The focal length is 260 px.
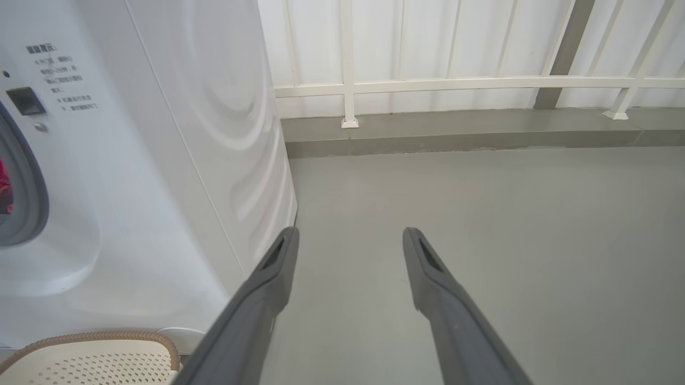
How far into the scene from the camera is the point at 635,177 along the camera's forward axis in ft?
2.59

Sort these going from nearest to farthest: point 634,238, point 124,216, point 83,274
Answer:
point 124,216 → point 83,274 → point 634,238

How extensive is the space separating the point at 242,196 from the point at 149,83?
0.673 feet

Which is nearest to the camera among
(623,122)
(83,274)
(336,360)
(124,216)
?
(124,216)

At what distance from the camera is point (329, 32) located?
3.054 ft

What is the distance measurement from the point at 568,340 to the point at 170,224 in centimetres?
64.2

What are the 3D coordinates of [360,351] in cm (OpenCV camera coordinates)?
(3.7, 27.8, 46.3)

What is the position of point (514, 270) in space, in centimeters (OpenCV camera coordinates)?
(38.5, 17.0, 57.1)

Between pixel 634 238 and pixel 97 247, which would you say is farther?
pixel 634 238

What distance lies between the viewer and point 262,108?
502mm

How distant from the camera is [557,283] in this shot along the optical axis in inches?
21.15

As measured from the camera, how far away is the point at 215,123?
0.32m

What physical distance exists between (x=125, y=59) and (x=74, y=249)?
25.9 cm

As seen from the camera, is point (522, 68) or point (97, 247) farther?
point (522, 68)

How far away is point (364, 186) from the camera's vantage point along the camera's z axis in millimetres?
860

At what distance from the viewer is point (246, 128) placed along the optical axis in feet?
1.38

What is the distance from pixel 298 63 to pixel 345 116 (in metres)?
0.27

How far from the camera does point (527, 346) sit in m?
0.45

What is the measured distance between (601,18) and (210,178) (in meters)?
1.38

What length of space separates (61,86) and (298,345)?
1.580ft

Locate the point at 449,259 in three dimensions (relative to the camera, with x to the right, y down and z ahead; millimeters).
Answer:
(255, 153, 607)

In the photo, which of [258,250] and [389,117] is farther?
[389,117]

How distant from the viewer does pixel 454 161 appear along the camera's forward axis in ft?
3.12
